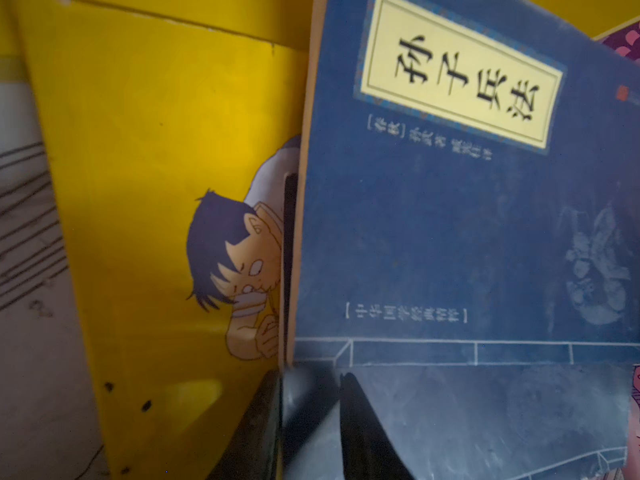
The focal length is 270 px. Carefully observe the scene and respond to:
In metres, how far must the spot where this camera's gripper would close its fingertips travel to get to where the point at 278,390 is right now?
0.014

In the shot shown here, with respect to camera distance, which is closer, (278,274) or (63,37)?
(63,37)

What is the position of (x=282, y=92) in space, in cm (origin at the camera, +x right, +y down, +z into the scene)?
(-1.4, -5.2, 9.9)

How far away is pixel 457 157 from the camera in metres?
0.104

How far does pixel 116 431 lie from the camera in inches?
2.89

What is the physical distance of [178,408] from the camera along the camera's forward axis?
0.083 metres

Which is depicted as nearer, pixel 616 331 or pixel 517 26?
pixel 517 26

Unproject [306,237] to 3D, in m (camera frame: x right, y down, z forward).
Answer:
(-0.005, -0.001, 0.085)

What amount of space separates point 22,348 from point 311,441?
0.089 metres

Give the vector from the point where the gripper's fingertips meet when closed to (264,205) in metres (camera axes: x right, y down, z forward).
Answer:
(-0.016, -0.061, 0.004)

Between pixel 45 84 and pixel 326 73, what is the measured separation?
75 millimetres

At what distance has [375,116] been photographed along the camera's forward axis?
0.302 ft

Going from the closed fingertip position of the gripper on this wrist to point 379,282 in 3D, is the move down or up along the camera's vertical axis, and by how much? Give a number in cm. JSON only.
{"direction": "up", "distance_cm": 3.6}

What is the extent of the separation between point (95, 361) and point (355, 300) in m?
0.075

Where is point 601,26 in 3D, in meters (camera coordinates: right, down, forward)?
(0.183, -0.130, 0.179)

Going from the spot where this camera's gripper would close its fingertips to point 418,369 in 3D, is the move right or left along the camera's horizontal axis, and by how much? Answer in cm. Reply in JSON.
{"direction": "right", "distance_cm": 3.9}

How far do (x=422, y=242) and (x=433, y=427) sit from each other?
6.3cm

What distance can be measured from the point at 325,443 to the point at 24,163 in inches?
4.78

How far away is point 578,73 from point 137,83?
173 millimetres

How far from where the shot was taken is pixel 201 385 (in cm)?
8.7

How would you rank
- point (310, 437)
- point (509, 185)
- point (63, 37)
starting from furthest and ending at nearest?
1. point (509, 185)
2. point (310, 437)
3. point (63, 37)

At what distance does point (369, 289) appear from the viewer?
9.1 centimetres

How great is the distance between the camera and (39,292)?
77 millimetres

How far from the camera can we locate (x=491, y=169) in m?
0.109

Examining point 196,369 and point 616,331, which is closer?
point 196,369

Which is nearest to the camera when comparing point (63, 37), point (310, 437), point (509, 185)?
point (63, 37)

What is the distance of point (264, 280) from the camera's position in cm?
10.0
